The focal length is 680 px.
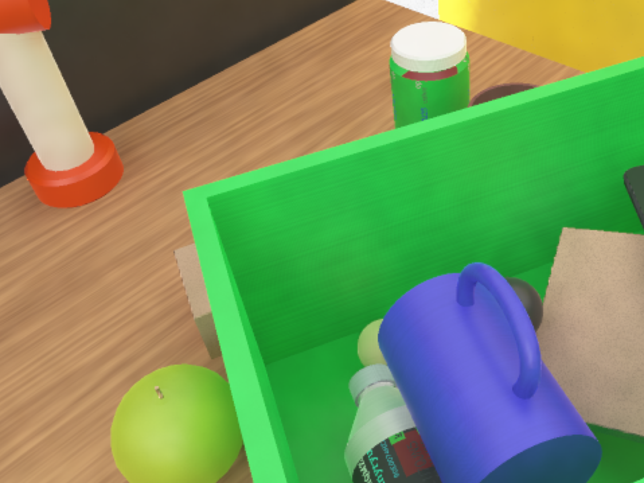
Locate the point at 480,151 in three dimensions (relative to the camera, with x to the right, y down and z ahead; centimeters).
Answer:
(10.5, -6.0, 44.0)

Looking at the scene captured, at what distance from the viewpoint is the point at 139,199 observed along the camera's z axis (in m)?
0.684

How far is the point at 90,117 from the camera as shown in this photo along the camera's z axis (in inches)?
30.58

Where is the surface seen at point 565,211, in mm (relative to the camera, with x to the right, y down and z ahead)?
(187, -23, 507)

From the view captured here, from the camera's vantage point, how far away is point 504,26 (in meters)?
0.989

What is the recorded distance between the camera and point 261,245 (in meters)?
0.438

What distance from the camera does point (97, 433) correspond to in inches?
19.83

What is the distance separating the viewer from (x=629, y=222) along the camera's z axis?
0.542 m

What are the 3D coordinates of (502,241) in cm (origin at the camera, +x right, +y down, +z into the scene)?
(13.7, 0.0, 50.8)

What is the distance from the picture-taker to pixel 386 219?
45.6 centimetres

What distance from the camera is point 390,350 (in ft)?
1.243

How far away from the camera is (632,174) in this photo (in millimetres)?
447

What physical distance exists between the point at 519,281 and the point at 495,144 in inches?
3.62
